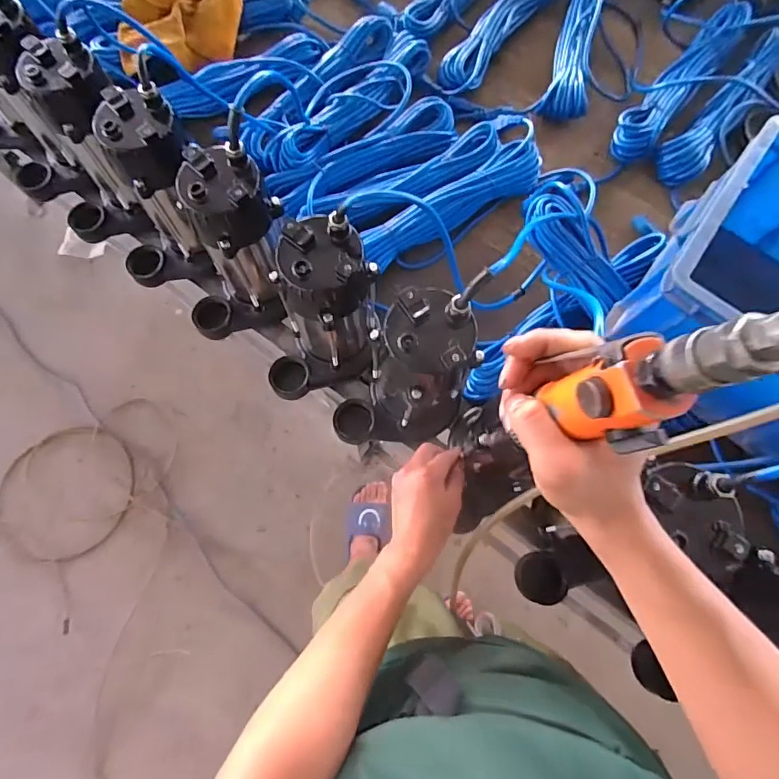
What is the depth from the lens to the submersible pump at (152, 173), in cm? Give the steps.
Opposite edges: (126, 88), (175, 280)
True size across the line of sight ≈ 25.8 cm
Size in the image = sqrt((175 - 126)^2 + (280 - 88)^2) = 198 px
Focal length ≈ 480 px
Distance = focal length * true size / size in the image = 480 * 25.8 / 198 = 62.5 cm
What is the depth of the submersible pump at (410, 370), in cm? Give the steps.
Opposite edges: (482, 273), (392, 442)
True size across the line of sight ≈ 20.9 cm
Size in the image = sqrt((482 - 392)^2 + (442 - 273)^2) = 191 px
Distance = focal length * true size / size in the image = 480 * 20.9 / 191 = 52.5 cm
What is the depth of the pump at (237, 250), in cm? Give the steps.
Opposite edges: (219, 144), (242, 331)
True size across the line of sight ≈ 22.7 cm
Size in the image = sqrt((242 - 219)^2 + (331 - 144)^2) = 188 px
Distance = focal length * true size / size in the image = 480 * 22.7 / 188 = 58.0 cm
